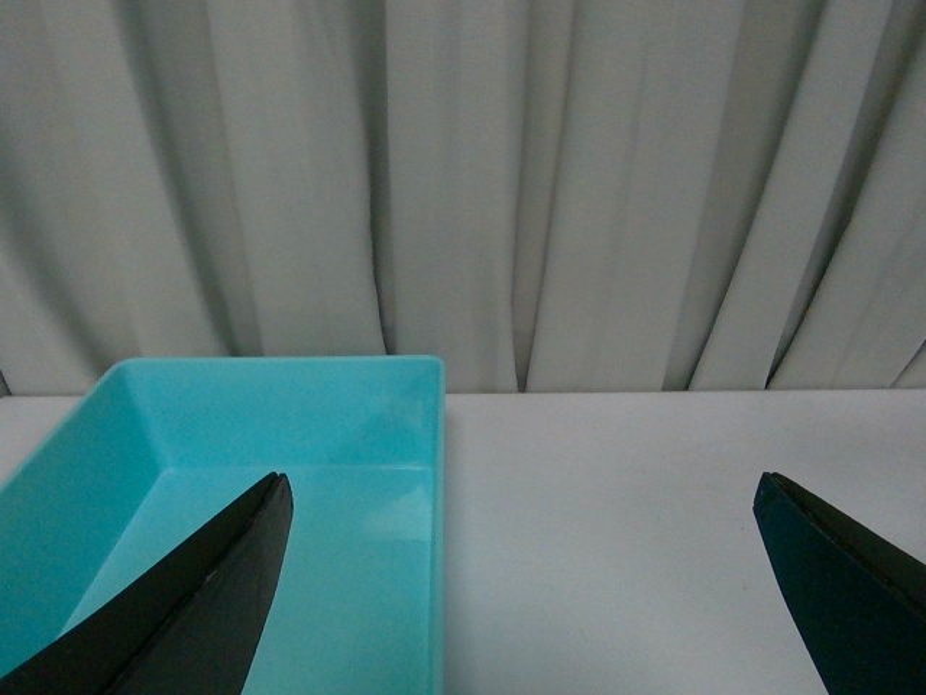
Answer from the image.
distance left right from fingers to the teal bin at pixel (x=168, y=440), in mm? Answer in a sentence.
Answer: Lining my fingers up with the teal bin at pixel (x=168, y=440) takes a sideways move of 242mm to the left.
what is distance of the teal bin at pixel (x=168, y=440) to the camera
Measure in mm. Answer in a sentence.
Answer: The z-distance from the camera to the teal bin at pixel (x=168, y=440) is 455mm.
